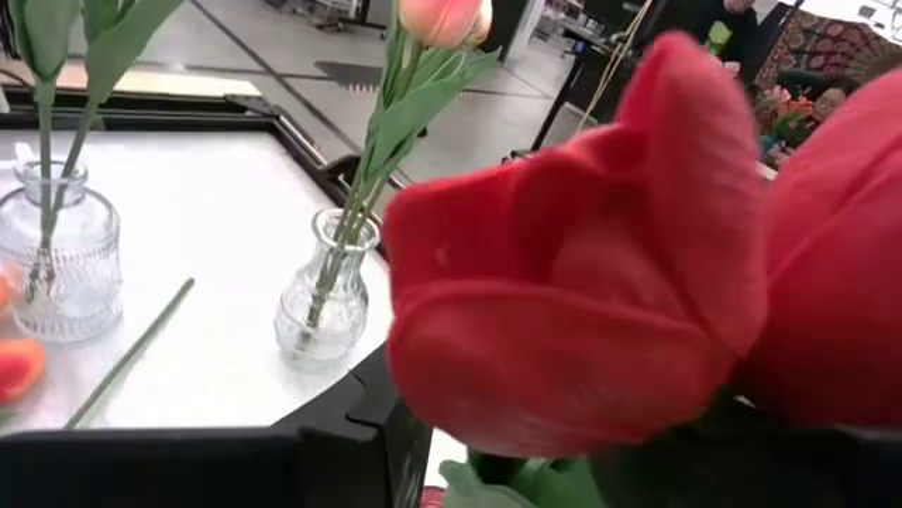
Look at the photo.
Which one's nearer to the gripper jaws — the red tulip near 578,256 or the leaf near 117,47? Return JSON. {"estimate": "red tulip"}
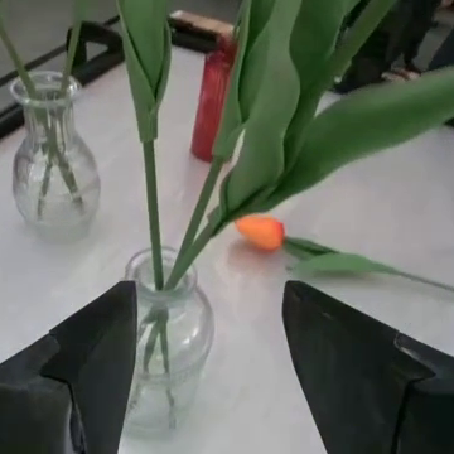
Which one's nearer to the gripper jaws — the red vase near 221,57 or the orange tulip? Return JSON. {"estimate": "orange tulip"}
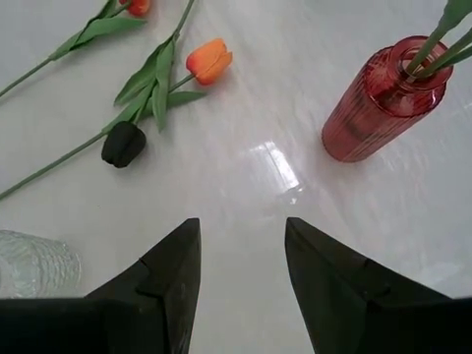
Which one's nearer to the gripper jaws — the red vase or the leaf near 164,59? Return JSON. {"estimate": "red vase"}
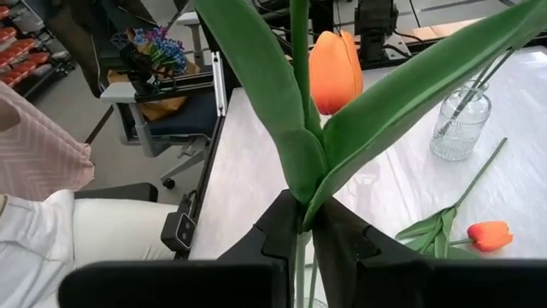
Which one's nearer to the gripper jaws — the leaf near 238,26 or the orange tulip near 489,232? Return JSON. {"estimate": "leaf"}
